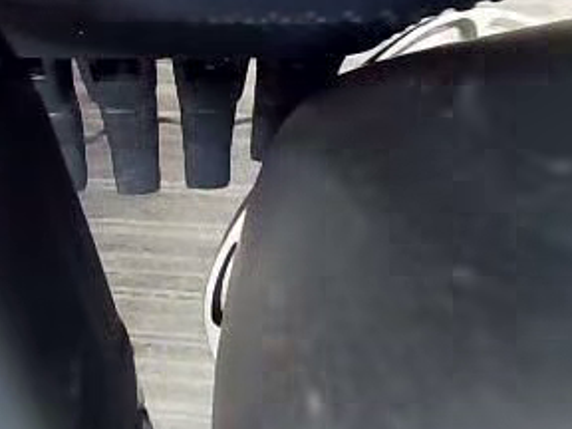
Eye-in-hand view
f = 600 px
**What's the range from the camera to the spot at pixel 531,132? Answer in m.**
approx. 0.067 meters

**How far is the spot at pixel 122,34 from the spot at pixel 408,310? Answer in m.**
approx. 0.046 meters

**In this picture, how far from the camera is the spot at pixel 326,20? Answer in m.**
approx. 0.071 meters

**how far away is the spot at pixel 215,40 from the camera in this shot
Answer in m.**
approx. 0.077 meters

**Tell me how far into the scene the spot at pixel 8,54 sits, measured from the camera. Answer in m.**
approx. 0.059 meters

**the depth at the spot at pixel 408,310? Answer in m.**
approx. 0.066 meters

